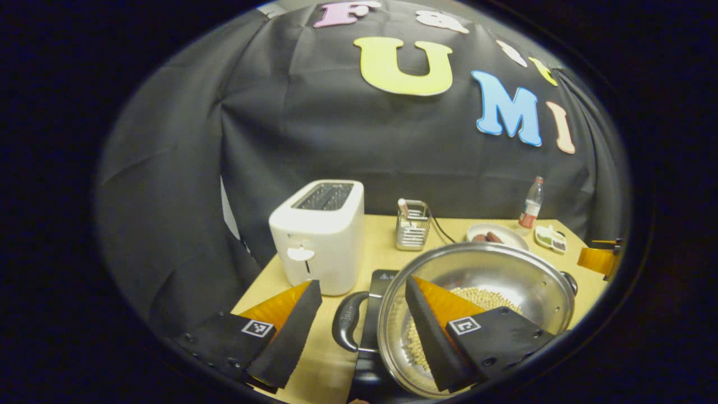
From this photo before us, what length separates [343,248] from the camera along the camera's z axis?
243mm

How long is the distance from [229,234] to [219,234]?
62mm

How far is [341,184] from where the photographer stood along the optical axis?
40.1cm

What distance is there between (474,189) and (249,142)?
816 mm

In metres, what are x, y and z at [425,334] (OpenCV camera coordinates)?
(0.037, 0.081, 0.069)

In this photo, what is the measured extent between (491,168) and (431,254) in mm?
524

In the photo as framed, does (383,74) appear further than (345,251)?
Yes

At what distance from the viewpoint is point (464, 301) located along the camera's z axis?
0.282ft

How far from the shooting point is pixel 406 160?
52.6 cm

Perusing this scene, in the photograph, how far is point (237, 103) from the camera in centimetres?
42.1

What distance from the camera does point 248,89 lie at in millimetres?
402

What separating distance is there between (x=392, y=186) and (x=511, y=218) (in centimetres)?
57.5

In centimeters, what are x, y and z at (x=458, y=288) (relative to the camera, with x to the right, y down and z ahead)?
(15.8, 14.9, 22.4)

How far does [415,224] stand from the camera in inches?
16.56

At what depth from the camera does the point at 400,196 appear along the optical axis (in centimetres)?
58.4

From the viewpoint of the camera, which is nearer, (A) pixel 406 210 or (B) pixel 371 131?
(A) pixel 406 210

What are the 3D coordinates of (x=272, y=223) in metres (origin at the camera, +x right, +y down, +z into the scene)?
(-0.124, 0.028, 0.235)

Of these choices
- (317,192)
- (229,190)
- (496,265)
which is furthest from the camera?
(229,190)

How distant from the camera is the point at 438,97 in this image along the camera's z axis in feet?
1.367

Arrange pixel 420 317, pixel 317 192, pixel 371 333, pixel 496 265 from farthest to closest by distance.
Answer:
1. pixel 317 192
2. pixel 496 265
3. pixel 371 333
4. pixel 420 317

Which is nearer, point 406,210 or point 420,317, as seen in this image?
point 420,317

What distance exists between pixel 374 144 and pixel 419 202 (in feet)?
0.764

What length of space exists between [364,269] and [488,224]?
0.437m
